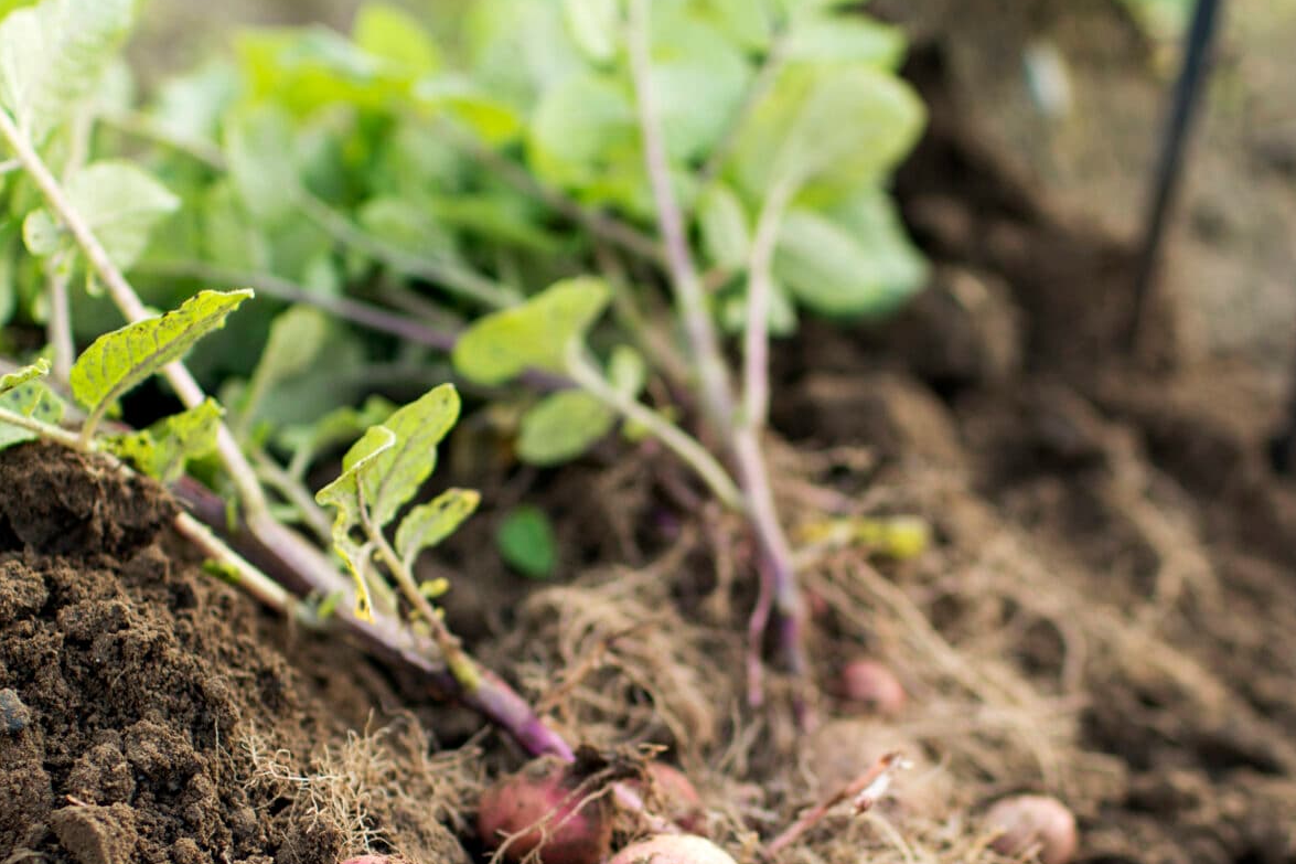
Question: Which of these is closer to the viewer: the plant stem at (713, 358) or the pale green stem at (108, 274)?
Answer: The pale green stem.

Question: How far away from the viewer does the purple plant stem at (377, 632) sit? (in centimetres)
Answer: 49.3 centimeters.

